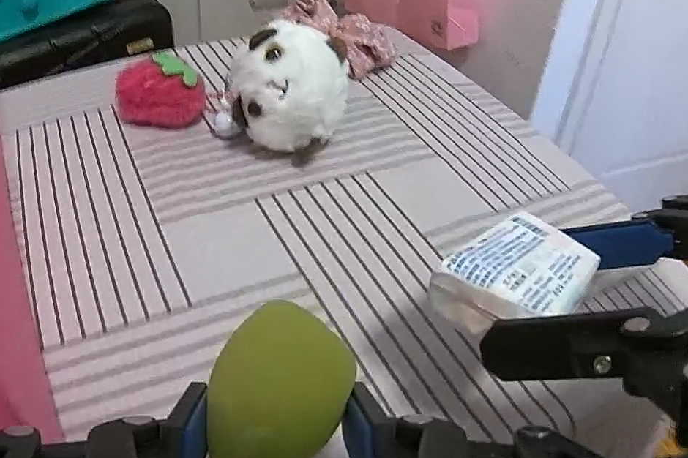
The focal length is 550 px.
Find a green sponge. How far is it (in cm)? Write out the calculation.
Position in the image: (285, 373)
Edge pixels: (216, 360), (321, 447)
Apparent size = √((321 − 216)² + (447 − 360)²) = 136 px
Actual size ≈ 3.6 cm
Distance from the camera = focal length × actual size ÷ apparent size = 550 × 3.6 ÷ 136 = 14.6 cm
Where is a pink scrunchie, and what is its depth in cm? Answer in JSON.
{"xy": [370, 50], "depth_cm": 39.3}
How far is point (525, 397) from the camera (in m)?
0.215
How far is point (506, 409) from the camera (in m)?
0.212
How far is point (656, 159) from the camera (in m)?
1.083
